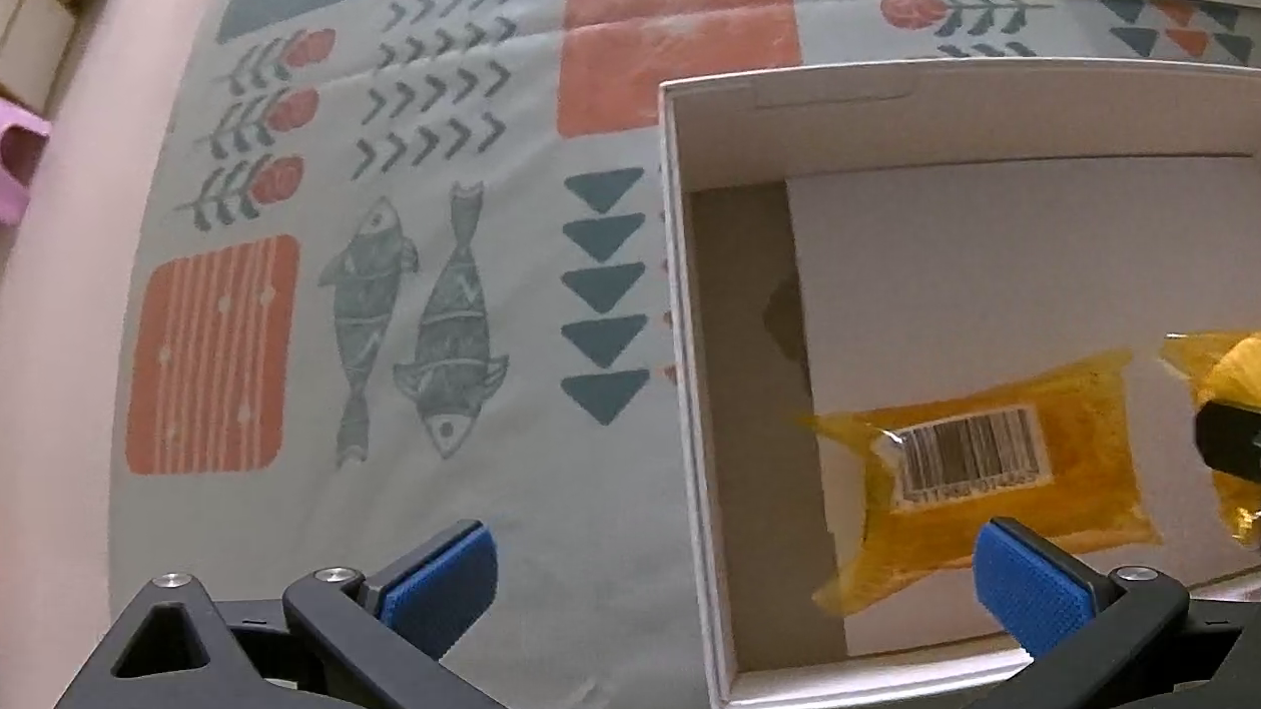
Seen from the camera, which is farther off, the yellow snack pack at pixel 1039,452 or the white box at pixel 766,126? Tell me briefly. The white box is the farther one.
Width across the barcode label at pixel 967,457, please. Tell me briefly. That'd be about 0.022 metres.
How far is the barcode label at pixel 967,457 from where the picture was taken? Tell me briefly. I'd estimate 0.200 metres.
